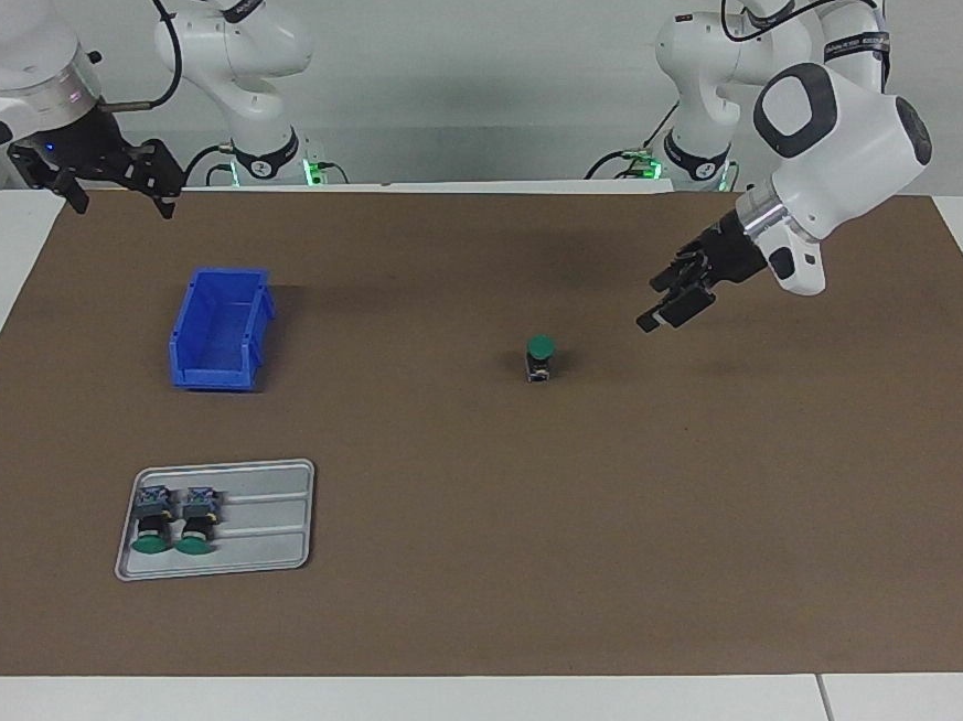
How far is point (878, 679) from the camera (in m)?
0.788
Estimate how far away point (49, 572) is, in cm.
84.0
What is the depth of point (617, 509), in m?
0.902
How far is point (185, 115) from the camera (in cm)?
182.7
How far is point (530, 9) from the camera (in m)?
1.617
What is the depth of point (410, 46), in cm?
168.5
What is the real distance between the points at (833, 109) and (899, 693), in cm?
66.0
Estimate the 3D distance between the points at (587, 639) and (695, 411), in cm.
36.0
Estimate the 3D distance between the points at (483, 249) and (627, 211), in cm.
27.7
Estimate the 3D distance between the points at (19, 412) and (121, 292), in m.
0.234
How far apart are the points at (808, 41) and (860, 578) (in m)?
0.818
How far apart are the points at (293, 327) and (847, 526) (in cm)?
83.5
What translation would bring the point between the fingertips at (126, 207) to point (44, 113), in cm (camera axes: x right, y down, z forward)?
2.9, -4.6, -18.3
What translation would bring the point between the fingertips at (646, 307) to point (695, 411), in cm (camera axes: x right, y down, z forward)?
10.2, 14.9, 12.6
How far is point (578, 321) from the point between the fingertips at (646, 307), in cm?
22.6
